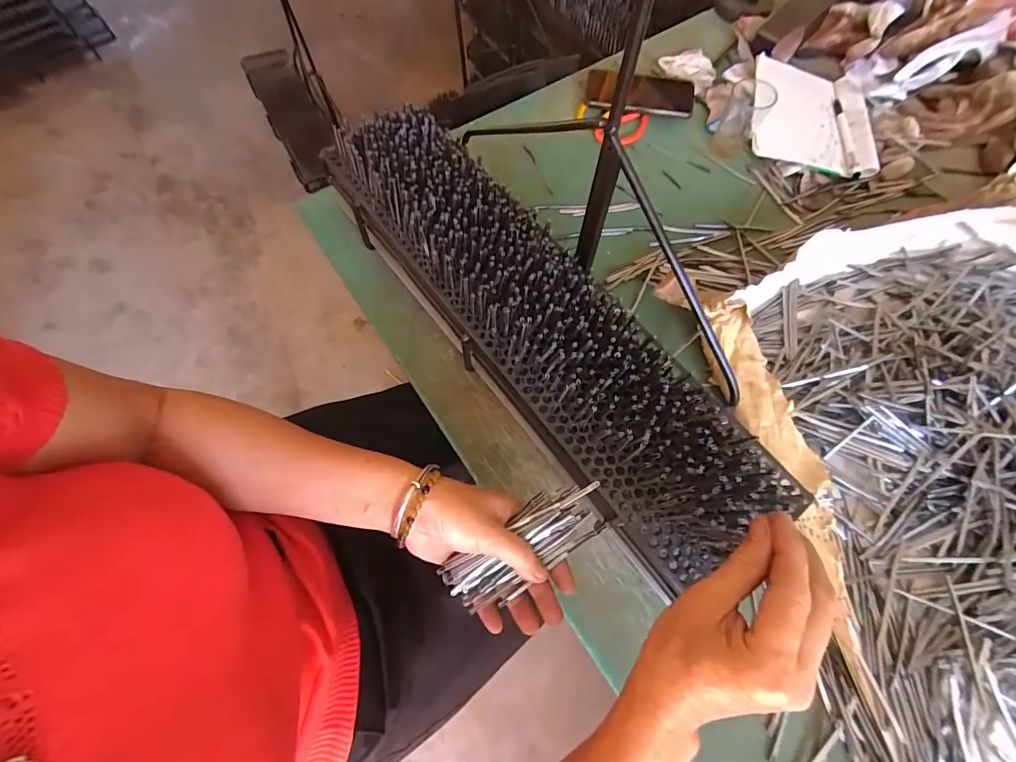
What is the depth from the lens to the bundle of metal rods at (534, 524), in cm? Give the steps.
Edges: (450, 595), (600, 485)
Physical size parallel to the image plane ≈ 14.5 cm
Apparent size = sqrt((600 - 450)^2 + (595 - 485)^2) = 186 px
Focal length ≈ 430 px
Depth = focal length * physical size / apparent size = 430 * 14.5 / 186 = 33.5 cm
